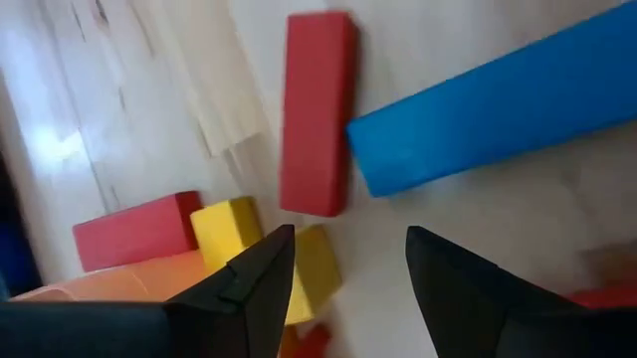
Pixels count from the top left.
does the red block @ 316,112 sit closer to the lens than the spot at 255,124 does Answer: yes
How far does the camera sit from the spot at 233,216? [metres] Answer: 0.141 metres
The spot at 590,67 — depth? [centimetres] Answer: 8.7 centimetres
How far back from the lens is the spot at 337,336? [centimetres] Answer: 14.2 centimetres
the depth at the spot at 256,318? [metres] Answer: 0.064 metres
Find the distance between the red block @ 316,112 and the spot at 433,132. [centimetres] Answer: 4.3 centimetres
